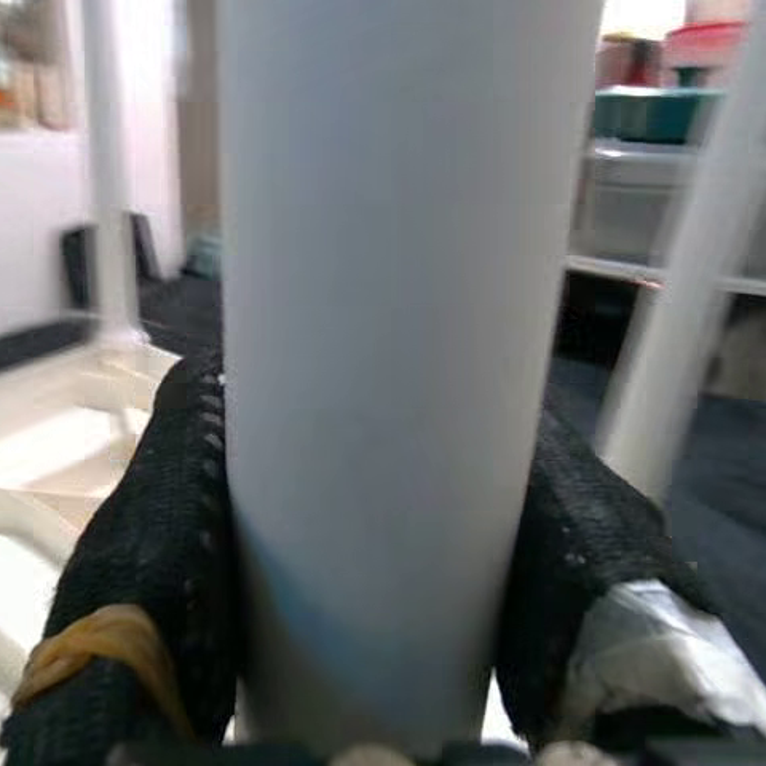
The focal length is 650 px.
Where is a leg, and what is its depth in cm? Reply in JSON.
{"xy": [402, 353], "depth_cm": 5.4}
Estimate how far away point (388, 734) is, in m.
0.07
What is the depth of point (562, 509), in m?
0.06
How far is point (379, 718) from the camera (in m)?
0.06
